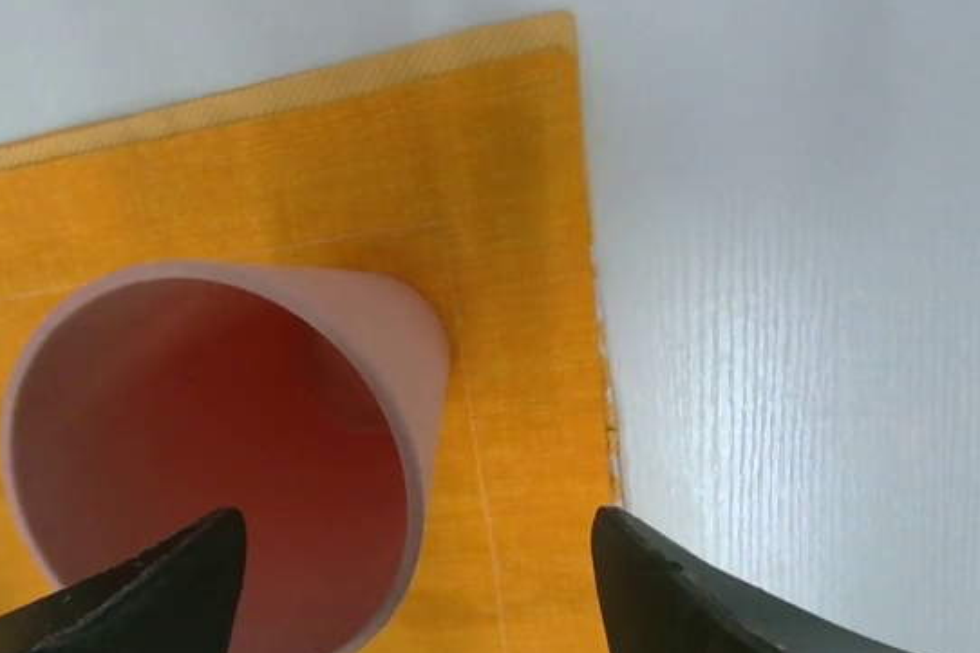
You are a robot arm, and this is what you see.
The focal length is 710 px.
Should someone behind the camera, looking the same way, grab the cup at <183, 389> with their left or right hand if they want to reach across their body?
Answer: right
Taking max over x of the image's centre point and the cup at <183, 389>, which would be picked, the centre or the object?
Answer: the centre
